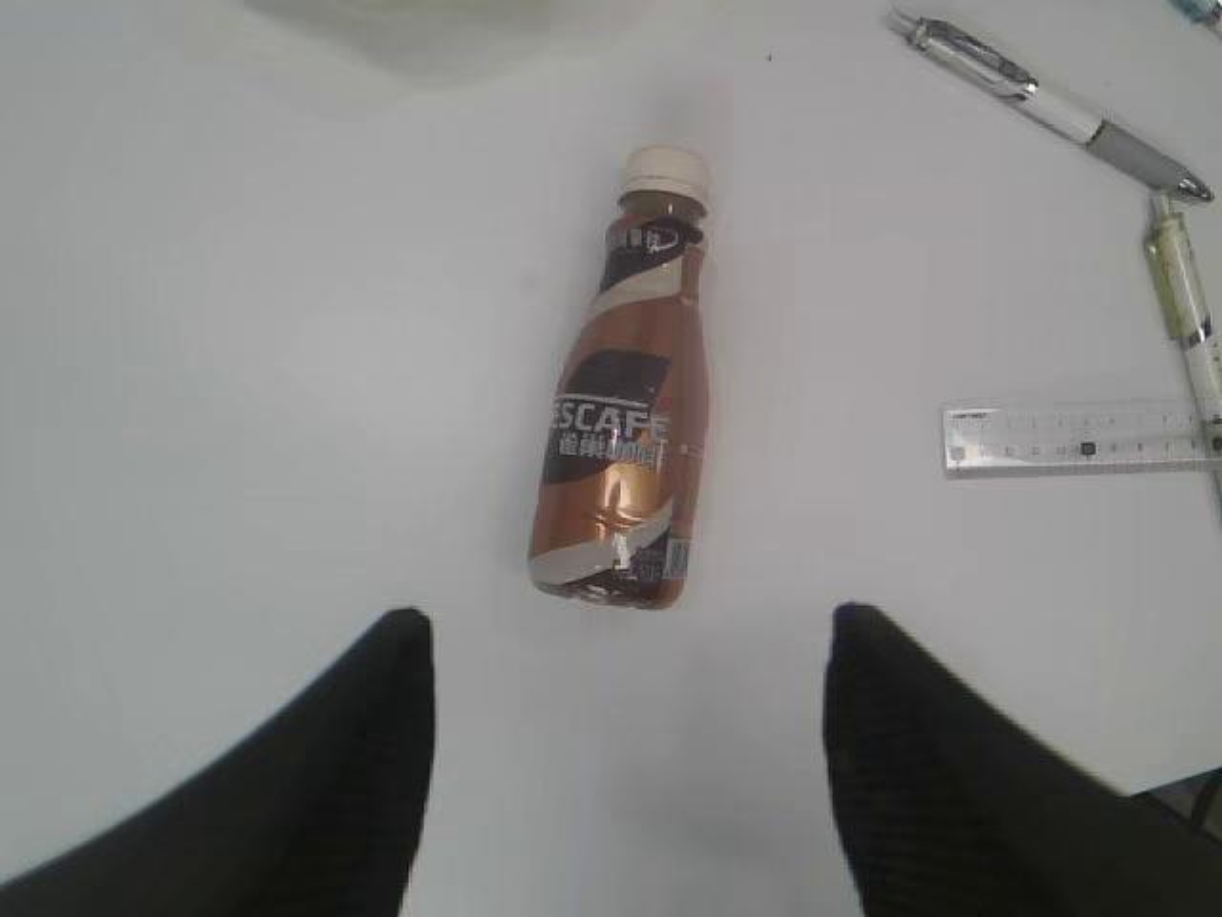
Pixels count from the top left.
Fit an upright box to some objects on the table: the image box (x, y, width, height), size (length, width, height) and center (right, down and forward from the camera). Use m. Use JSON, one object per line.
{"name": "brown coffee bottle", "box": [529, 147, 181, 461], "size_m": [0.159, 0.053, 0.058], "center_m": [0.009, -0.031, 0.344]}

